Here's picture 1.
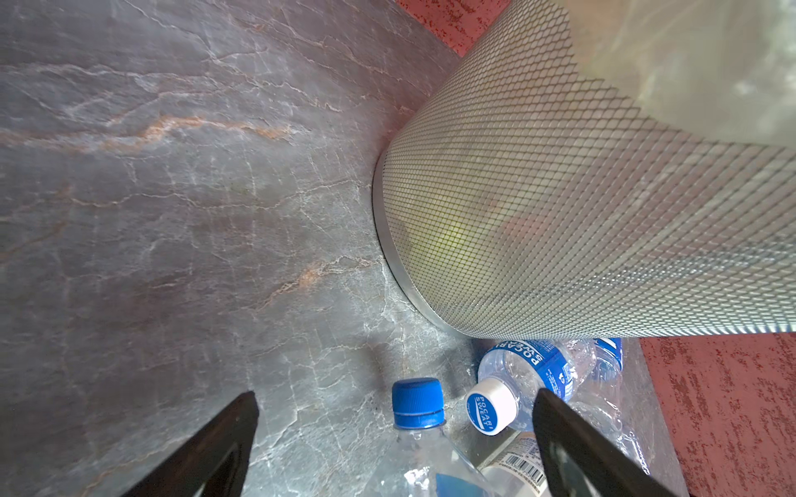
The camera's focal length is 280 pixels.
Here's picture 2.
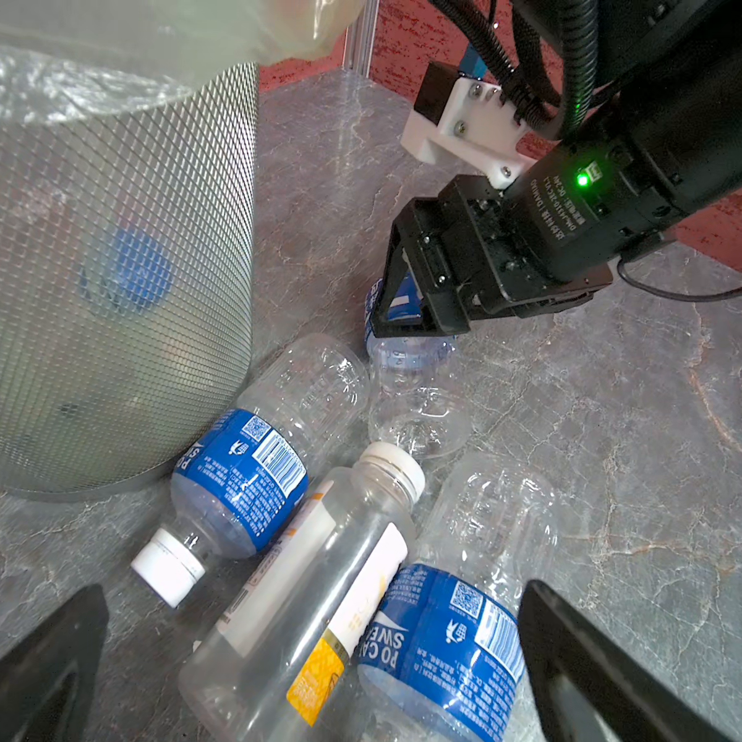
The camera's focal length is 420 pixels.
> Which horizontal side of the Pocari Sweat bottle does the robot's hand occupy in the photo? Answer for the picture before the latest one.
left
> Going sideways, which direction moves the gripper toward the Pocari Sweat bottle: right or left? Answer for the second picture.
left
